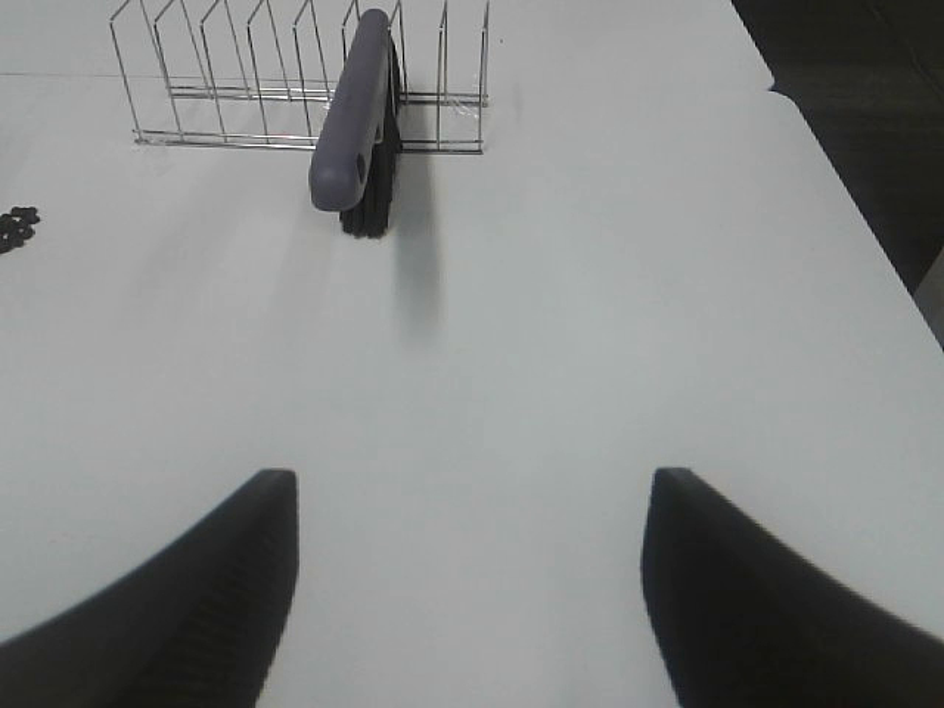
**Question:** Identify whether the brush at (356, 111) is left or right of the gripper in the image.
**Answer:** To center on the brush at (356, 111), the arm must translate left.

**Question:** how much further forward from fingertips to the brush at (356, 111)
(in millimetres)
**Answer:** Along where the gripper points, the separation between its tips and the brush at (356, 111) is 359 millimetres.

